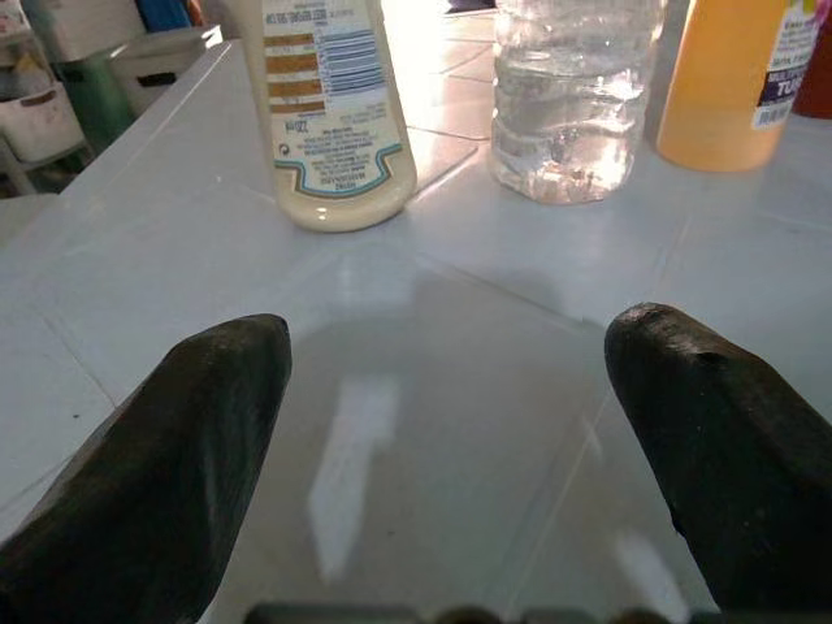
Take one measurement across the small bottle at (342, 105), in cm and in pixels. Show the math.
Real size ≈ 4.8 cm
Edge pixels: (262, 122), (397, 94)
Size in the image = √((397 - 262)² + (122 - 94)²) = 138 px
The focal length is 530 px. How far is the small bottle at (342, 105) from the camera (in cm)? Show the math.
Distance = focal length × real size / size in the image = 530 × 4.8 / 138 = 18.4 cm
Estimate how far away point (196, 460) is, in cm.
6.6
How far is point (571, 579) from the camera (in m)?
0.10
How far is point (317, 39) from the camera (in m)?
0.16
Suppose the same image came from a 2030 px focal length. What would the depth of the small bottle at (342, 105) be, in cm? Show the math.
Distance = focal length × real size / size in the image = 2030 × 4.8 / 138 = 70.6 cm
